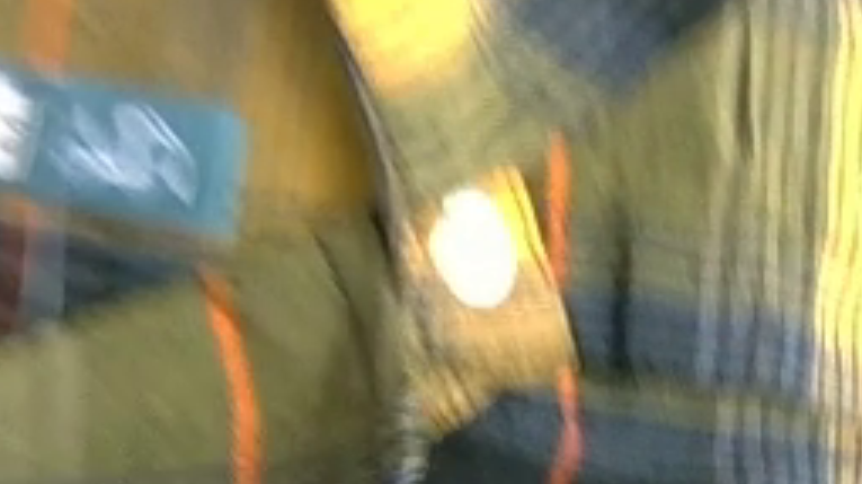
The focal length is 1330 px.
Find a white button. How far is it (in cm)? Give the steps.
Position in the image: (474, 245)
Opposite edges: (447, 194), (501, 303)
Apparent size = sqrt((501 - 447)^2 + (303 - 194)^2) = 122 px
Physical size ≈ 1.5 cm
Distance = focal length * physical size / apparent size = 1330 * 1.5 / 122 = 16.4 cm
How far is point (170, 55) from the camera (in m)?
0.16
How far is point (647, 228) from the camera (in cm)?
17.8
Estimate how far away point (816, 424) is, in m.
0.19
